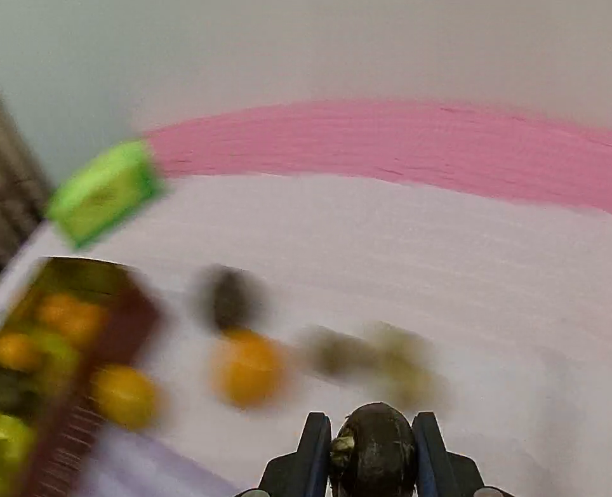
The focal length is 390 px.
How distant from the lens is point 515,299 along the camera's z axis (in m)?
0.196

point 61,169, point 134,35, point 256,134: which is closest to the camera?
point 256,134

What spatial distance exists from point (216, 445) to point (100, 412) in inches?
3.43

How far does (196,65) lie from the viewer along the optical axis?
0.510 m

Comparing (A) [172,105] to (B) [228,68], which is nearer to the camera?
(B) [228,68]

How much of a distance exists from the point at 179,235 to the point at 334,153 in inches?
6.33

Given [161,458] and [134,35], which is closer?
[161,458]

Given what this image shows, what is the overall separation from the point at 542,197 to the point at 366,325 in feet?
0.544

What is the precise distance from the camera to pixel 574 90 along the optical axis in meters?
0.294

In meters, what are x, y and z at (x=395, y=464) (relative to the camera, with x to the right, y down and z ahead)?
(0.021, 0.052, 0.083)

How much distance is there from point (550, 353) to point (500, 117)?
27.1 cm

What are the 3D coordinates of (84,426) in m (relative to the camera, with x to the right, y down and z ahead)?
(-0.142, 0.100, 0.197)

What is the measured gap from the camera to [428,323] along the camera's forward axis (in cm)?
20.2

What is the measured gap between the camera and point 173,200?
40.6 centimetres

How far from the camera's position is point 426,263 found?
0.235 meters

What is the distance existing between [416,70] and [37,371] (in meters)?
0.473

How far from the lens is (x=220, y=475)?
6.77 inches

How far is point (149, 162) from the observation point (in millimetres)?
400

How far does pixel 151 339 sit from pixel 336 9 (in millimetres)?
364

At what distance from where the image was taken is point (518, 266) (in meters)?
0.211

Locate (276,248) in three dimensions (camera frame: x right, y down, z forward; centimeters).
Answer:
(-2.2, 0.0, 28.8)

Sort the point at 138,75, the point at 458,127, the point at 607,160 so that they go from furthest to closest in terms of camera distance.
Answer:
the point at 138,75 → the point at 458,127 → the point at 607,160

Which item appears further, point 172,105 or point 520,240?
point 172,105
